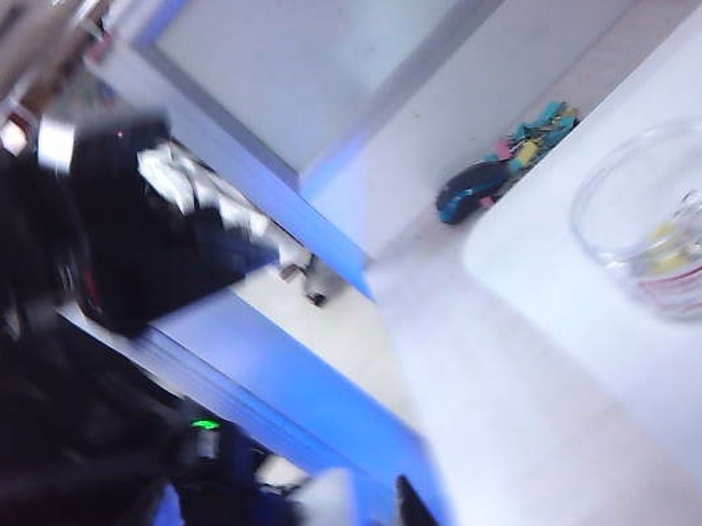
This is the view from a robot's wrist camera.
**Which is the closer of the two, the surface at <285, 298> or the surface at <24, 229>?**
the surface at <24, 229>

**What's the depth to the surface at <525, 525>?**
roughly 41.5 centimeters

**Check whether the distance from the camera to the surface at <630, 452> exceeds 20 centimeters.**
yep

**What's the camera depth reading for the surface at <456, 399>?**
roughly 54.3 centimeters

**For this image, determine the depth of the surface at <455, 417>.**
roughly 53.0 centimeters

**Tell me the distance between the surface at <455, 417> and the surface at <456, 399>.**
roughly 1.9 centimeters

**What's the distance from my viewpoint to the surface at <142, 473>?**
roughly 50.2 centimeters

